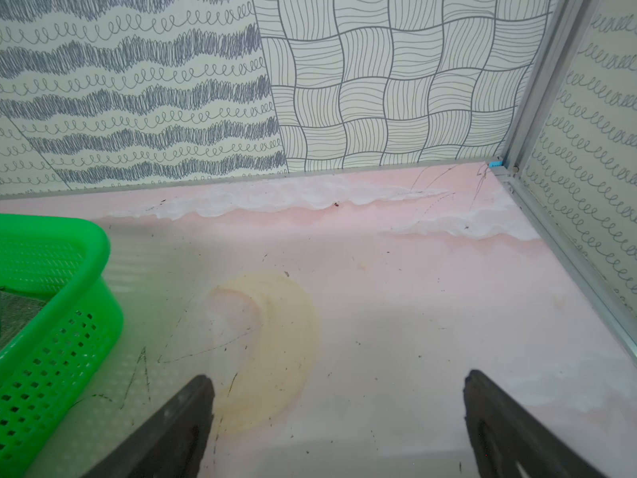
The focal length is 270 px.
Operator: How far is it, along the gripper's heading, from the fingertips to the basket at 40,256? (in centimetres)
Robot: 16.5 centimetres.
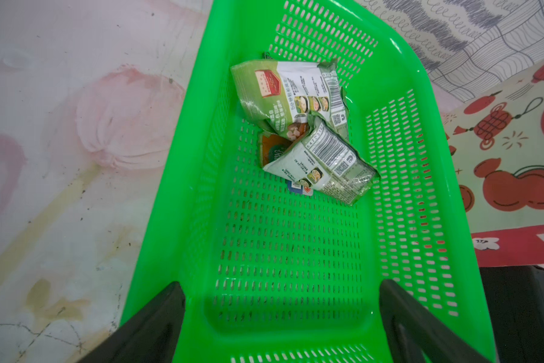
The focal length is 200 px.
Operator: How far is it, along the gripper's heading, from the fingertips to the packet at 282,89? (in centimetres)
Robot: 15.3 centimetres.
